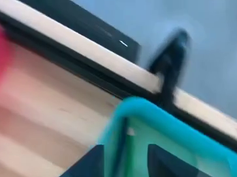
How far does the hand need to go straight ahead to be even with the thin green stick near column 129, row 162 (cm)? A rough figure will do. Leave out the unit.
10
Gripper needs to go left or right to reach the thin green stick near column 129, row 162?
right
